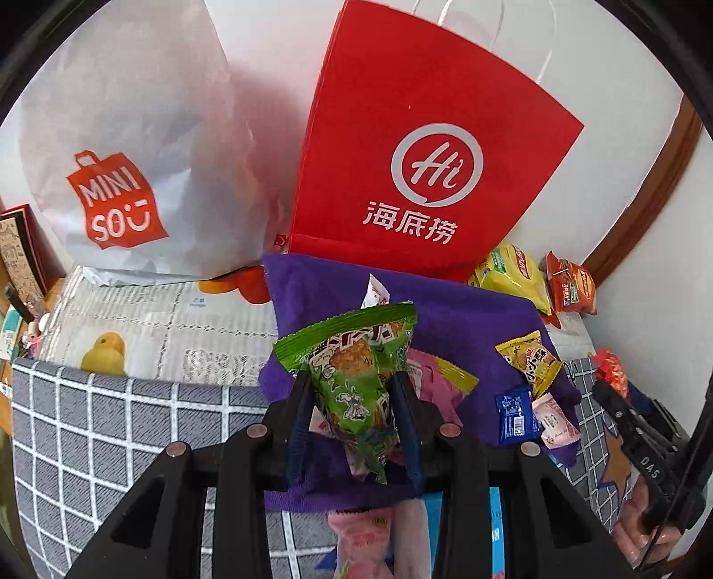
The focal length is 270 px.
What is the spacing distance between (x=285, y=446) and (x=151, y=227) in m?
0.198

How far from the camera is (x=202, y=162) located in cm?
14.7

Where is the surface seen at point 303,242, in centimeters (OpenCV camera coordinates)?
(-4.9, -6.7, 26.4)

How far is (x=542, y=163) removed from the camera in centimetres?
18.4

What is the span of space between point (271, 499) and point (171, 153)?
227 millimetres

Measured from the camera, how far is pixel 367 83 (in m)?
0.142

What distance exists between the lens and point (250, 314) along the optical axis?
250mm

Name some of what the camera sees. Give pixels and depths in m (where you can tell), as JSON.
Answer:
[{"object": "green snack packet", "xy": [357, 370], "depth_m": 0.105}, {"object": "purple cloth", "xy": [468, 320], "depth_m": 0.318}, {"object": "white Miniso bag", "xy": [120, 146]}]

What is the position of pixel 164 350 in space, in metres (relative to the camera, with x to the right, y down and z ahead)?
(-0.167, 0.037, 0.200)

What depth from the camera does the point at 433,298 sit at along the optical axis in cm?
29.9

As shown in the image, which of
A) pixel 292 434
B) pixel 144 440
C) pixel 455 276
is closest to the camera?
pixel 292 434

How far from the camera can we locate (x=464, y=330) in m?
0.309

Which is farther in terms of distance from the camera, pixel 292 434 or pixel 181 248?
pixel 181 248

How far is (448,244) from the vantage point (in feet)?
0.897

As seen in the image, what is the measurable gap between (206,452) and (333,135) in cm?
20.9

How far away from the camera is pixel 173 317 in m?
0.221

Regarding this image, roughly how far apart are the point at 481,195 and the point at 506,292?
7.01 inches

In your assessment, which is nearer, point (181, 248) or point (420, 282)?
point (181, 248)
